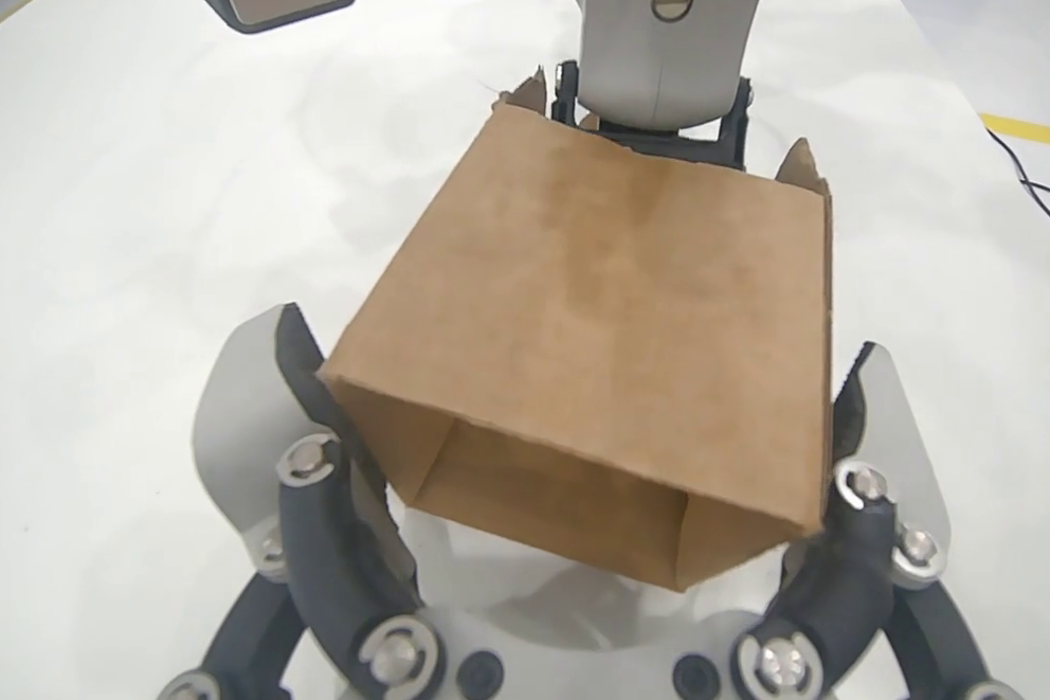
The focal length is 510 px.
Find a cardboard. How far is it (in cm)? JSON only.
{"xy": [585, 360], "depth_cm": 8.3}
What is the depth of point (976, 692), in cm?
6.1
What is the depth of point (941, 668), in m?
0.066
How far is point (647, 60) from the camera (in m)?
0.116
